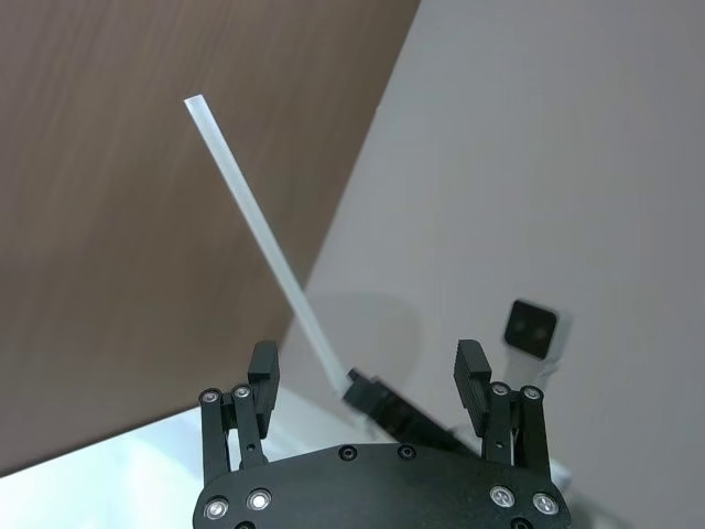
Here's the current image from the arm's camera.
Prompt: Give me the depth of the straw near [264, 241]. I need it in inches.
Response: about 7.7 inches

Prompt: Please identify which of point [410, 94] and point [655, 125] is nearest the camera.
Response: point [655, 125]

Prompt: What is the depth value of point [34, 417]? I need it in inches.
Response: about 16.4 inches

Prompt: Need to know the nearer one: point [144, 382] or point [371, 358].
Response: point [144, 382]

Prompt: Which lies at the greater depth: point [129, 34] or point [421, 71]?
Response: point [421, 71]

